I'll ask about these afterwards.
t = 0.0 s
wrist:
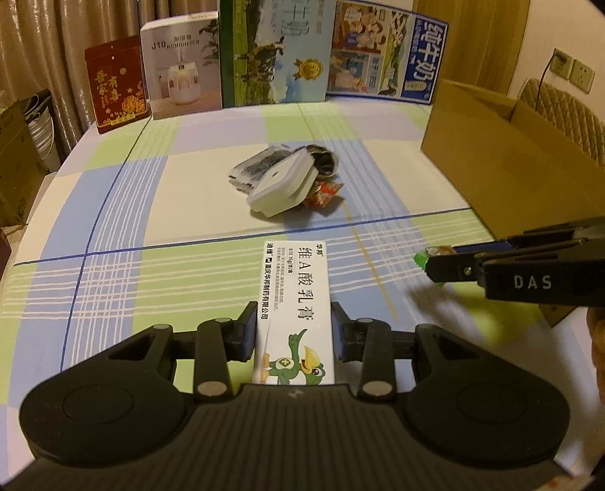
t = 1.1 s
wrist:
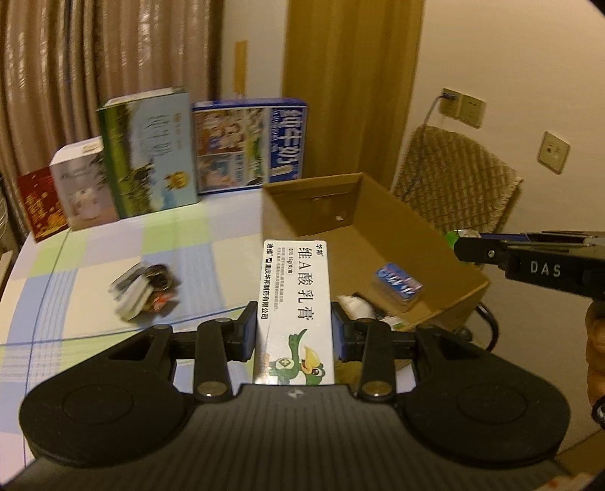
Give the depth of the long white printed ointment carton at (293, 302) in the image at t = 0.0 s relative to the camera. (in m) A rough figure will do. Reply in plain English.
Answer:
Maybe 0.14 meters.
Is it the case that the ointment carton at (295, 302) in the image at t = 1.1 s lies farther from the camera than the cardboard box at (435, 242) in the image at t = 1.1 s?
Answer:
no
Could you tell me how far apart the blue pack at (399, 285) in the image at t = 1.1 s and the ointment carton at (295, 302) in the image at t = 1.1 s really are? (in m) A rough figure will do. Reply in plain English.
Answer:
The distance is about 0.34 meters.
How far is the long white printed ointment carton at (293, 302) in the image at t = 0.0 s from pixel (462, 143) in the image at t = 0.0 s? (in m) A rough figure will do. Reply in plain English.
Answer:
0.33 meters or so.
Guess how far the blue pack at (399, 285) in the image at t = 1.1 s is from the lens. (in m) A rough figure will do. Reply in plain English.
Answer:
Its depth is about 0.44 meters.
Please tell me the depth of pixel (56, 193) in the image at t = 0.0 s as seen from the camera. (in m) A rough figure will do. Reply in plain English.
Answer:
0.30 meters.
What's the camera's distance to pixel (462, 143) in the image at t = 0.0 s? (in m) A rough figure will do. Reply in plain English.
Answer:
About 0.32 meters.
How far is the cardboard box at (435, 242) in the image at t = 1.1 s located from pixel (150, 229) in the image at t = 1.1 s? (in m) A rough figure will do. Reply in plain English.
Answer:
Around 0.56 meters.
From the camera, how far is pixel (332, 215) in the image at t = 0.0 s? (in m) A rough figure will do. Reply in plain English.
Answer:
Roughly 0.30 meters from the viewpoint.
